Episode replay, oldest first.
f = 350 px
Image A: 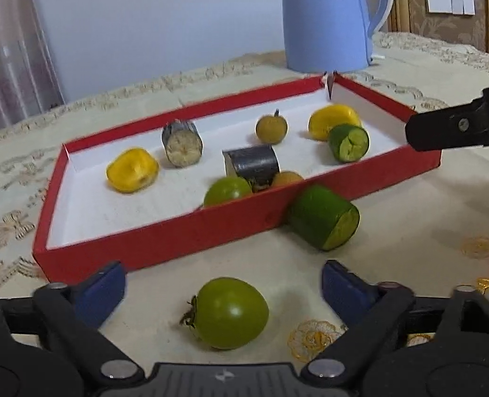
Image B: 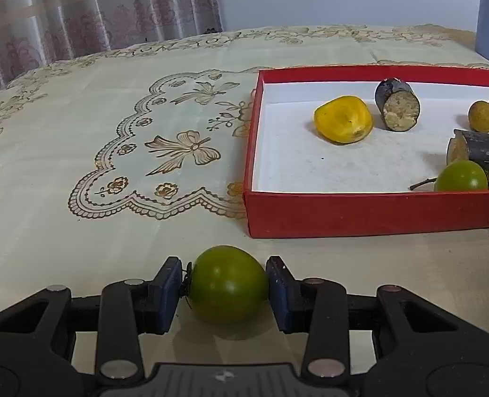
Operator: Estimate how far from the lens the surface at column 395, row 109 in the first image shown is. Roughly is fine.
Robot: The depth is 31 cm.
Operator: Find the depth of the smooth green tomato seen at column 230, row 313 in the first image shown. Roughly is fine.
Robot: That's 15 cm.
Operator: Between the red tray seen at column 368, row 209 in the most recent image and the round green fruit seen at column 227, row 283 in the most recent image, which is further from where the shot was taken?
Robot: The red tray is the more distant one.
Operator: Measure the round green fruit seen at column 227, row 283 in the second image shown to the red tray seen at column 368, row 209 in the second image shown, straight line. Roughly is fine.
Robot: It's about 9 cm.
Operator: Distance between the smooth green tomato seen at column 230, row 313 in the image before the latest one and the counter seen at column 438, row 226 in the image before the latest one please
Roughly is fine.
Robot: I get 15 cm.
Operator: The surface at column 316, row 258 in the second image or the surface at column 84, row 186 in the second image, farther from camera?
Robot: The surface at column 84, row 186 in the second image is the more distant one.
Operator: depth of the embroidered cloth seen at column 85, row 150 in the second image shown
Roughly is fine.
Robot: About 31 cm from the camera.
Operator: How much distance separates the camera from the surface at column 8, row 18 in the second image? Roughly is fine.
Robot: Roughly 66 cm from the viewpoint.
